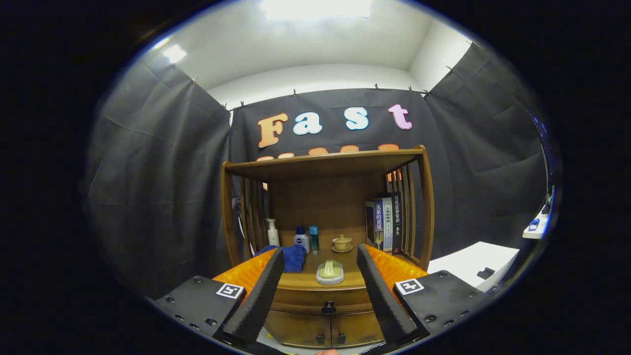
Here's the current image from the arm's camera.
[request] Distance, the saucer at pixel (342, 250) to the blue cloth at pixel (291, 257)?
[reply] 241 millimeters
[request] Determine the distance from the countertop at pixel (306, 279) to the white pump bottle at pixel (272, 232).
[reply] 301 millimeters
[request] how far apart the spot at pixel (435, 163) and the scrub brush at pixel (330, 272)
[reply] 1298 millimeters
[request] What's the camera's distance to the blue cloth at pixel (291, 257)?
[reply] 474 millimeters
